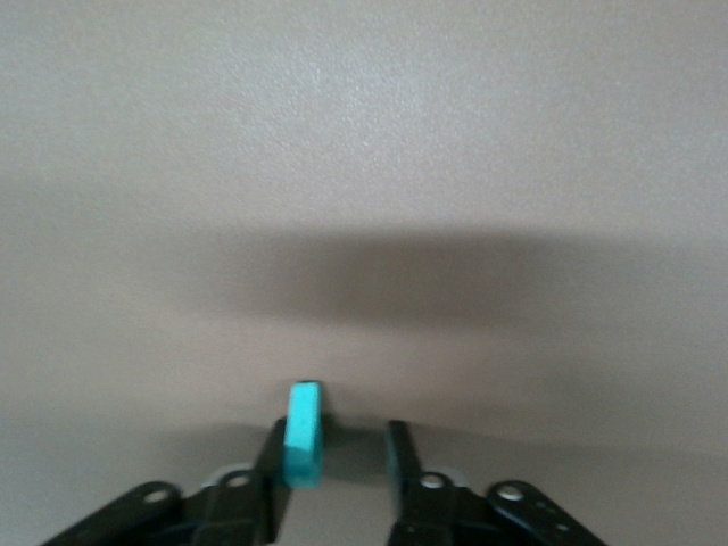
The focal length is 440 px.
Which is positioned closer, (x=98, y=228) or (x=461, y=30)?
(x=461, y=30)

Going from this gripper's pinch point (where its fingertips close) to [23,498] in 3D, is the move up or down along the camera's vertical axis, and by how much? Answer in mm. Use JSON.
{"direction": "down", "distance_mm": 23}

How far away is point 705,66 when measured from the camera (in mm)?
122

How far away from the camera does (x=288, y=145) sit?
0.136 metres

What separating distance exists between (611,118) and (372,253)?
0.263 ft

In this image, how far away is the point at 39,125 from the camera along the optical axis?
141mm

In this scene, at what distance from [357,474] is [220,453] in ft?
0.165

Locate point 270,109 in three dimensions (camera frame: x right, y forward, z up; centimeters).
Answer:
(-3.0, 13.4, 5.1)

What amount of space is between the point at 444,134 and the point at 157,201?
0.307 ft

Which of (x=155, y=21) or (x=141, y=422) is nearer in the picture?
(x=155, y=21)

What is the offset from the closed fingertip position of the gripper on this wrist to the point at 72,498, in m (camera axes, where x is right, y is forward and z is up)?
(-0.103, 0.003, -0.022)

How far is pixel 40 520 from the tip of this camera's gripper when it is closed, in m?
0.121

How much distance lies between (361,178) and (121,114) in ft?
0.259

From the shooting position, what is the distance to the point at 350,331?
146 mm

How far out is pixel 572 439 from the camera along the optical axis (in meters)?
0.147

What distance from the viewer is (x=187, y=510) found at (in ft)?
0.366

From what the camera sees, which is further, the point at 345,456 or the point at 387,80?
the point at 345,456

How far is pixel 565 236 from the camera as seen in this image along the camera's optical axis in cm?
13.4

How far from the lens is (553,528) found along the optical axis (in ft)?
0.314

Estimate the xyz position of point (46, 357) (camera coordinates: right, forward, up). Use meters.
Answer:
(-0.115, 0.157, -0.029)

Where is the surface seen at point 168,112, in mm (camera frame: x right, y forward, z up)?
(-62, 137, 52)

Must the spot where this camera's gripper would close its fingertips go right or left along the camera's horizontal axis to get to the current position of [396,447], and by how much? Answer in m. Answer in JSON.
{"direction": "right", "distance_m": 0.019}

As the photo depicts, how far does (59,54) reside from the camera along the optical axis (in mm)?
136

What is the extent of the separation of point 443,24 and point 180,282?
115 millimetres

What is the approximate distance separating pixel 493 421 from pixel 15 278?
17.2cm
